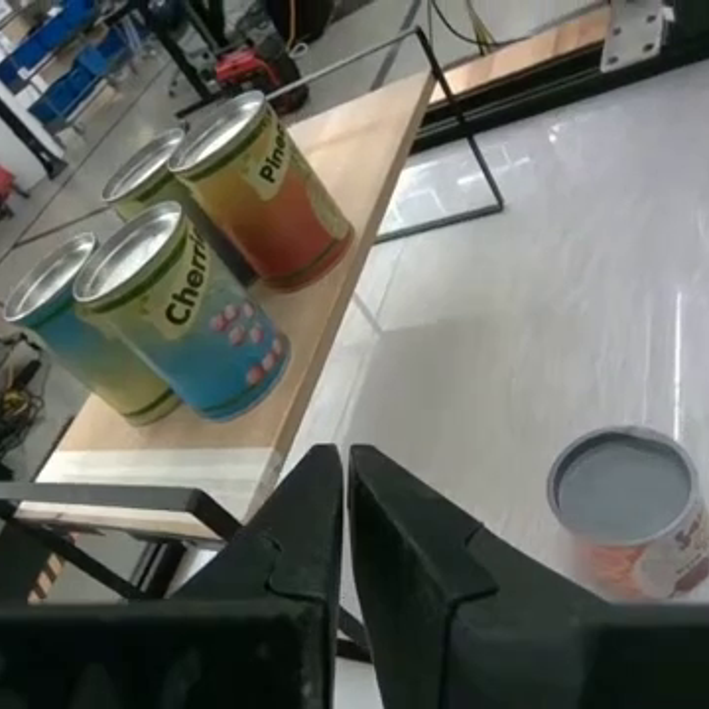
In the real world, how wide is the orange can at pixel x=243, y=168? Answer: Maybe 0.059 meters.
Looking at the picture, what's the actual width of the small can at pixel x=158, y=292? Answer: roughly 0.058 meters
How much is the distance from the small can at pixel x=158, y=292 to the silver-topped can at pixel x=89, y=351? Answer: Somewhere around 0.083 meters.
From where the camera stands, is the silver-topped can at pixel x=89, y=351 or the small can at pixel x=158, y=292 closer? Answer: The nearer one is the small can.
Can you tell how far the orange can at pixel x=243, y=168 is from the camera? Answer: It's roughly 0.336 meters from the lens.
